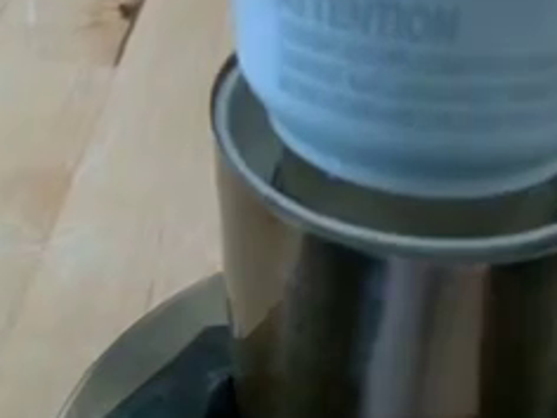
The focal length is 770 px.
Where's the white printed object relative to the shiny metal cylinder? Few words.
at its open top

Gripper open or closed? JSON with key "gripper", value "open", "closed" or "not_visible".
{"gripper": "not_visible"}

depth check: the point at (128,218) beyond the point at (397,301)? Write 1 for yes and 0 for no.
1

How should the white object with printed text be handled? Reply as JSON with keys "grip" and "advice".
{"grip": "gentle", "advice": "keep it upright, move slowly and avoid knocking it on the metal rim"}

